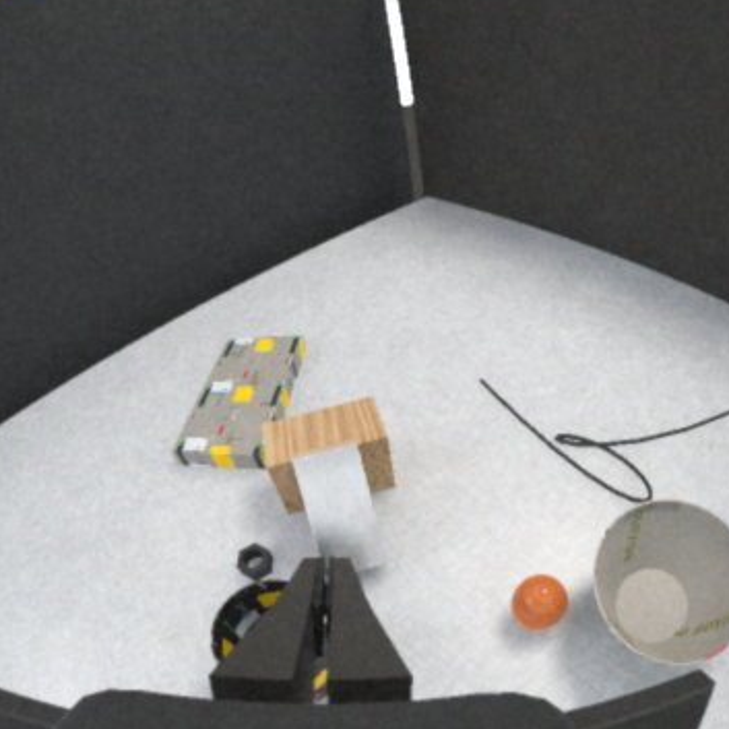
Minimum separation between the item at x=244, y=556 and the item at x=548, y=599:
0.18m
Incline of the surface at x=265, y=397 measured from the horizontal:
0 degrees
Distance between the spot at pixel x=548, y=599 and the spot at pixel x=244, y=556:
0.23m
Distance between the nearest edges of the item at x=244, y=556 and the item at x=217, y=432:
0.09m
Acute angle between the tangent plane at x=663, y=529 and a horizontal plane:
58 degrees
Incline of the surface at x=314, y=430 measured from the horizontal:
0 degrees
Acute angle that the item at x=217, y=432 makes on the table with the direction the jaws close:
80 degrees
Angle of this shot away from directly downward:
51 degrees
